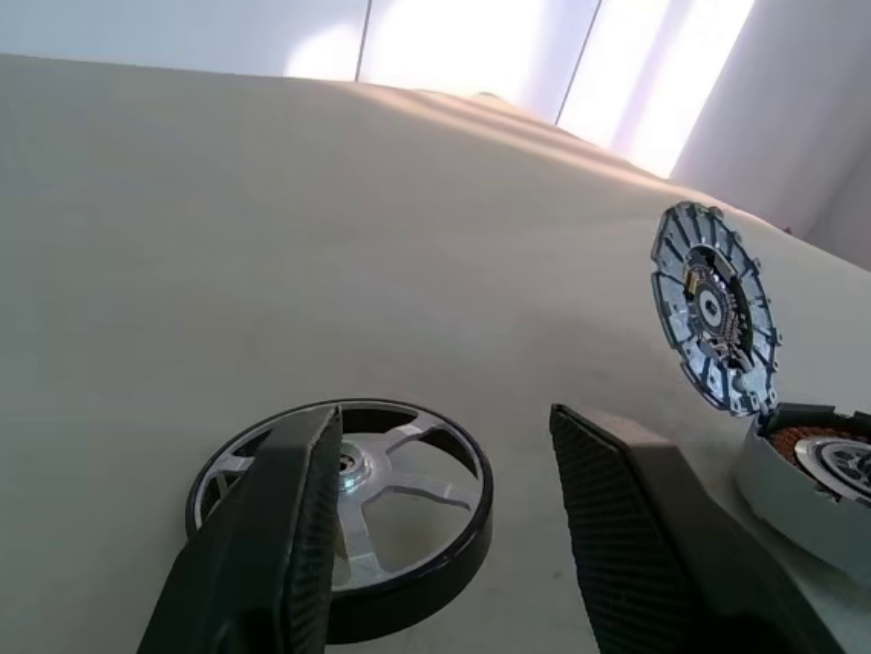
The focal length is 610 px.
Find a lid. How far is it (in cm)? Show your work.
Position in the image: (712, 305)
Edges: (683, 203), (746, 414)
Apparent size = √((746 − 683)² + (414 − 203)²) = 220 px
Physical size ≈ 9.3 cm
Depth = focal length × physical size ÷ apparent size = 610 × 9.3 ÷ 220 = 25.8 cm
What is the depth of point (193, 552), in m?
0.066
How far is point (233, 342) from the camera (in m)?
0.263
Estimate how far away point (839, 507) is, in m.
0.207
